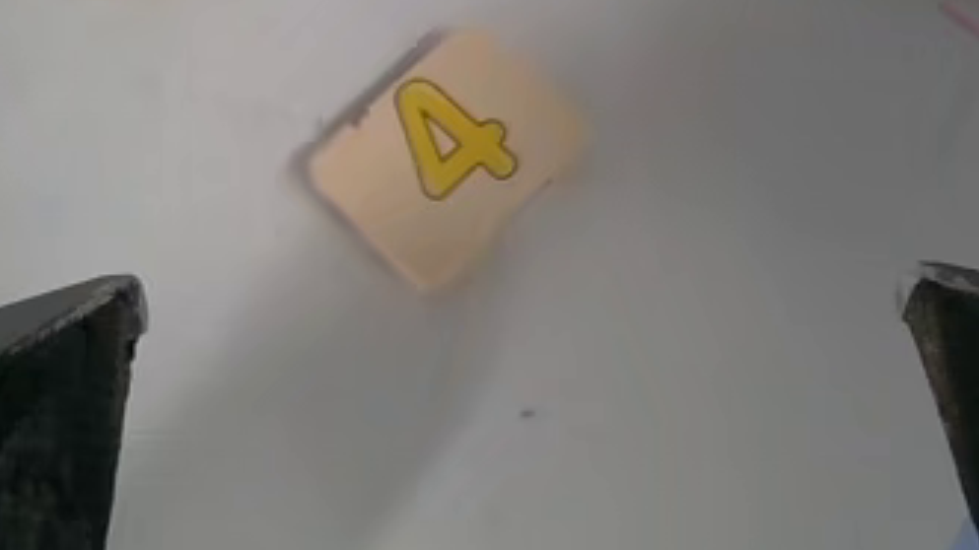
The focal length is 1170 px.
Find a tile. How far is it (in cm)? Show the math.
Location: (433, 167)
Opposite edges: (364, 235), (531, 68)
Size in pixels = √((531 - 364)² + (235 - 68)²) = 236 px
Physical size ≈ 3.7 cm
Depth = focal length · physical size / size in pixels = 1170 · 3.7 / 236 = 18.3 cm
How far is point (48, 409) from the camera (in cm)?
8.2
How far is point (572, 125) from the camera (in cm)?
17.6
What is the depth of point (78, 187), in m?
0.17
